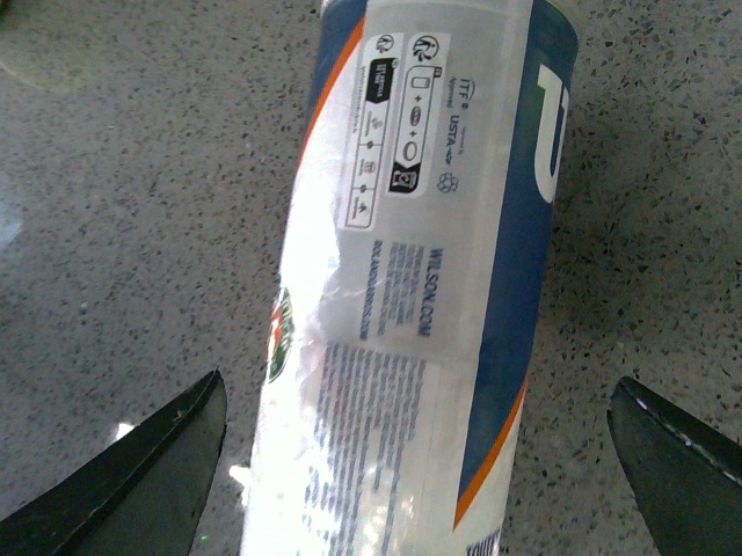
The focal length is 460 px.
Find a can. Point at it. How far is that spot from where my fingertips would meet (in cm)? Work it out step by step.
Where the fingertips would meet: at (407, 387), depth ≈ 10.0 cm
Can: at (415, 246), depth ≈ 9.8 cm
Ahead = object depth - fingertip depth = 9.8 - 10.0 = -0.2 cm
Right of the fingertips ≈ 0.2 cm
Down from the fingertips ≈ -3.0 cm
Distance = sqrt(ahead^2 + right^2 + down^2) = sqrt((-0.2)^2 + 0.2^2 + (-3.0)^2) = 3.0 cm
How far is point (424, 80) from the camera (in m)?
0.10
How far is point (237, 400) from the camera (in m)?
0.20
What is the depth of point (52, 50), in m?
0.24
